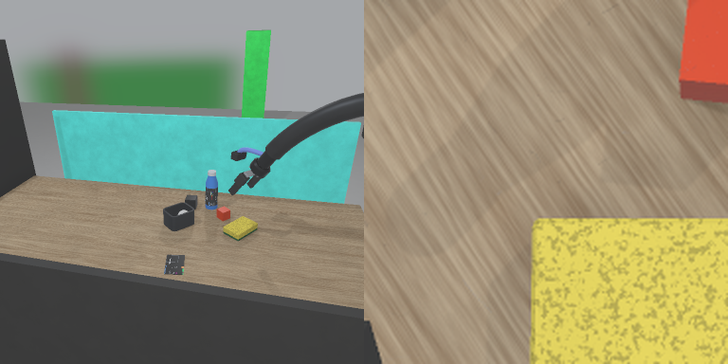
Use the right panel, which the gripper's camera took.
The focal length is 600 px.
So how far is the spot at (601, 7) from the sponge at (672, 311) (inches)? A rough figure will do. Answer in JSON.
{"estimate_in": 5}
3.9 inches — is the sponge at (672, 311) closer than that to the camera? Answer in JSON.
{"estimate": false}
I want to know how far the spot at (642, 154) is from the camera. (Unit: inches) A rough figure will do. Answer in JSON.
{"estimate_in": 9}
